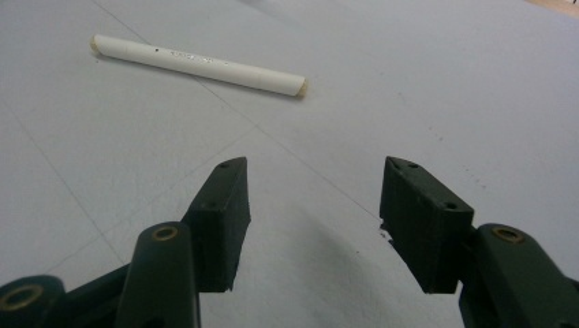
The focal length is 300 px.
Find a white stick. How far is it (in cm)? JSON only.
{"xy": [198, 64], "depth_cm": 18.6}
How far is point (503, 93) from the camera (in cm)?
20.3
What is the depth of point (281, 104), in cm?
18.3
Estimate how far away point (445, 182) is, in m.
0.16
